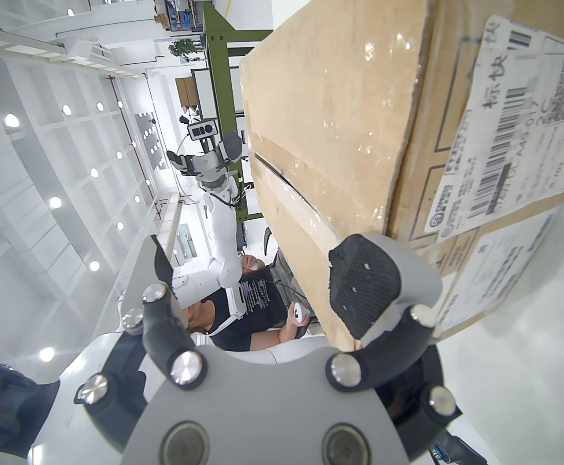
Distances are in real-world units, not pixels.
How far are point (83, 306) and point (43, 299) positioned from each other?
726 millimetres

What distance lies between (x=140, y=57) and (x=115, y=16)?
1051 millimetres

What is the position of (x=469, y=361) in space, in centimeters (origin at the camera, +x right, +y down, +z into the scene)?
(23.0, 16.1, 21.9)

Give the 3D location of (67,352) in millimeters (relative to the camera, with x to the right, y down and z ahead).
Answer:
(-3652, 2283, 3417)

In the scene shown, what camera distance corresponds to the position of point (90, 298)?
4162 millimetres

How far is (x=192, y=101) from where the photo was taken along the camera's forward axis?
166.4 centimetres

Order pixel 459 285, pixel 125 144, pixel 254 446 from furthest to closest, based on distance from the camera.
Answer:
pixel 125 144
pixel 459 285
pixel 254 446

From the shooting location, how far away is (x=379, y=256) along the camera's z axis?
0.077 metres

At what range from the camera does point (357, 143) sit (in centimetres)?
8.9

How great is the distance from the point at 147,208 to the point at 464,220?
7.735 meters

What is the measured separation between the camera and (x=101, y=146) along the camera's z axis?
207.07 inches

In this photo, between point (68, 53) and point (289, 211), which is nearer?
point (289, 211)

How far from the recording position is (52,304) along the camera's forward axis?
3.455 metres

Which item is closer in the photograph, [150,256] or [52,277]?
[150,256]

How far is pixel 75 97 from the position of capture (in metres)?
4.642

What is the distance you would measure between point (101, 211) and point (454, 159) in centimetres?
637.8

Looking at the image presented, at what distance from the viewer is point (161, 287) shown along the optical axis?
0.261 feet

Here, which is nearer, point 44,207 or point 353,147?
point 353,147

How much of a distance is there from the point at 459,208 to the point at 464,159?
0.079 ft

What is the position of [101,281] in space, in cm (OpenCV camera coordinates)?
(-382.6, 127.1, 453.2)

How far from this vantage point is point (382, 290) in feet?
0.246

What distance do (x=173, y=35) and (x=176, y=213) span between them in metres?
4.790

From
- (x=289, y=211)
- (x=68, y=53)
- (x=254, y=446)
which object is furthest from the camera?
(x=68, y=53)
